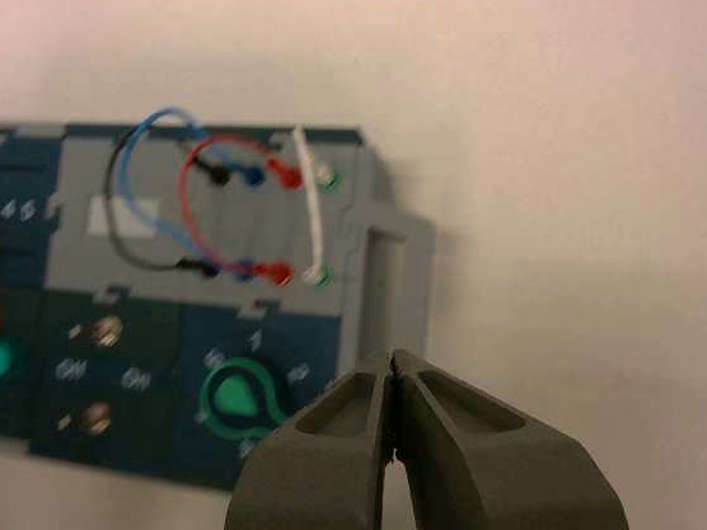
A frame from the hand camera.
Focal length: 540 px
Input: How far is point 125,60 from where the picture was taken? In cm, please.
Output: 45.8cm
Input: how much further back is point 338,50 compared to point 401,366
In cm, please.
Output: 28.8cm
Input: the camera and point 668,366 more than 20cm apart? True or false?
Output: True
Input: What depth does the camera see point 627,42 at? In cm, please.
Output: 36.9cm
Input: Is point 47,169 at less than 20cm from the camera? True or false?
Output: False
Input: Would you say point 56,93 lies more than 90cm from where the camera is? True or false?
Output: False
